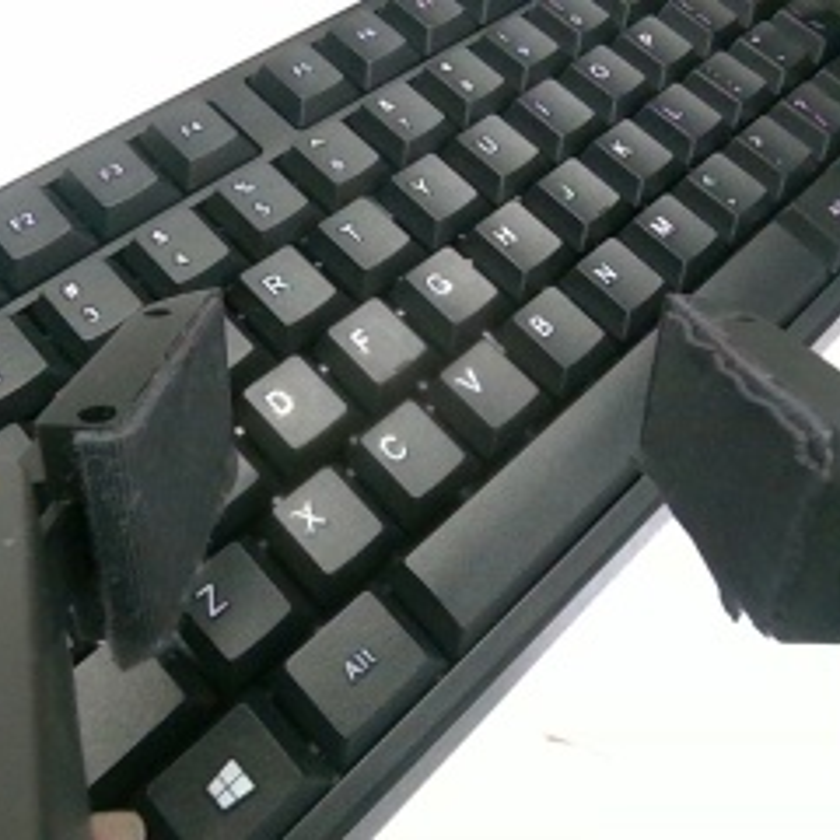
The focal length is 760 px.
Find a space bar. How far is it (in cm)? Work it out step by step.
Location: (484, 554)
Edges: (515, 459), (582, 526)
Size in the image = sqrt((582 - 515)^2 + (526 - 459)^2) = 95 px
Physical size: about 1.6 cm
Distance from the camera = focal length * physical size / size in the image = 760 * 1.6 / 95 = 12.8 cm
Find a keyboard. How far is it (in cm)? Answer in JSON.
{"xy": [827, 218], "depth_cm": 16.1}
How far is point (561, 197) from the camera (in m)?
0.154
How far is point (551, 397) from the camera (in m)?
0.139
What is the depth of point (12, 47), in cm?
18.8
